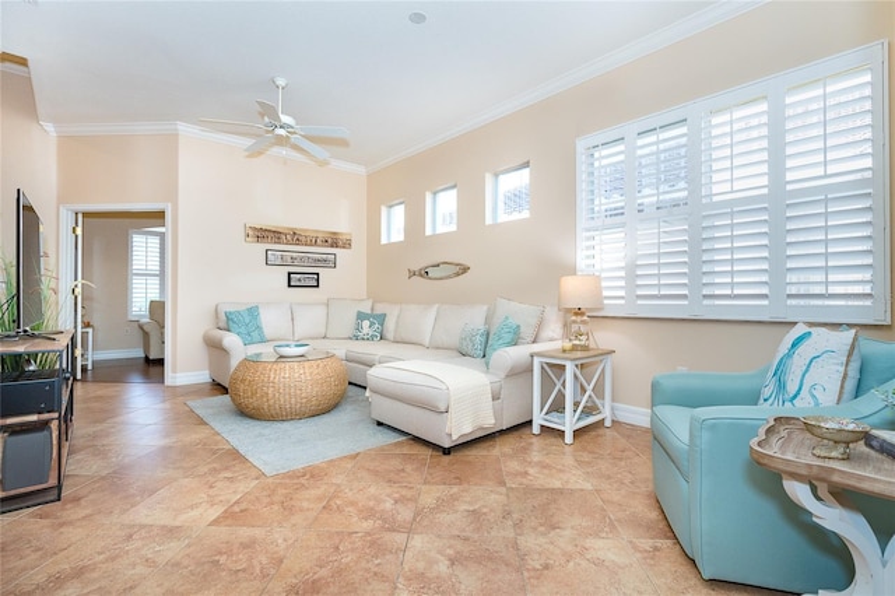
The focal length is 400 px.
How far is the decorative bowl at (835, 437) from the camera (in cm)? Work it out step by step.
Edge pixels: (802, 425), (870, 429)
Real size ≈ 17.7 cm
Size in pixels = √((870 - 802)² + (429 - 425)²) = 68 px
Distance = focal length × real size / size in pixels = 400 × 17.7 / 68 = 104.1 cm
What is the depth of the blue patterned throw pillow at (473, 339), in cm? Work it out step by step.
Edge pixels: (473, 324), (473, 358)
Real size ≈ 30.3 cm
Size in pixels = 358 - 324 = 34 px
Distance = focal length × real size / size in pixels = 400 × 30.3 / 34 = 356.5 cm
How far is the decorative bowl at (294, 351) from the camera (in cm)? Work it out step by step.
Edge pixels: (273, 350), (310, 348)
Real size ≈ 31.6 cm
Size in pixels = √((310 - 273)² + (350 - 348)²) = 37 px
Distance = focal length × real size / size in pixels = 400 × 31.6 / 37 = 341.6 cm
